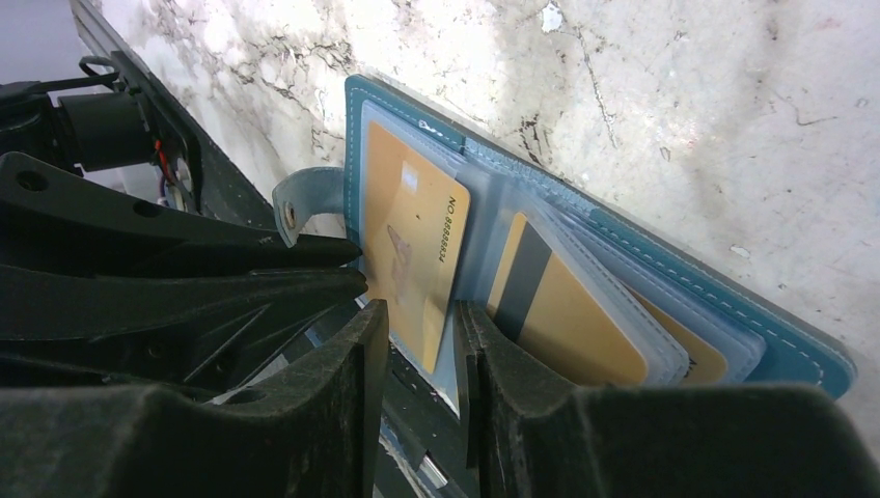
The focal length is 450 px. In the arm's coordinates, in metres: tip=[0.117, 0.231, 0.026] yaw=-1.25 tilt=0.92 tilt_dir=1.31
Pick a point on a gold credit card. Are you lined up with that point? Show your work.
Gold credit card: at (548, 313)
Where the gripper would land if lowered vertically: (441, 298)
Error right in the image: about 0.043 m
Error up in the image: about 0.014 m (measured parallel to the ground, though from here the point appears below the landing spot)
Image right, in the arm's axes = (cos(yaw), sin(yaw)) = (cos(-1.25), sin(-1.25)) = (0.315, -0.949)
Image up, in the arm's axes = (-sin(yaw), cos(yaw)) = (0.949, 0.315)
Move = error right * image right + error up * image up = 0.043 * (0.315, -0.949) + 0.014 * (0.949, 0.315) = (0.027, -0.036) m
New position = tip + move = (0.117, 0.231) + (0.027, -0.036) = (0.144, 0.195) m
Length of the move = sqrt(0.027^2 + (-0.036)^2) = 0.045 m
Lined up (within 0.02 m)? 0.045 >= 0.02, so no
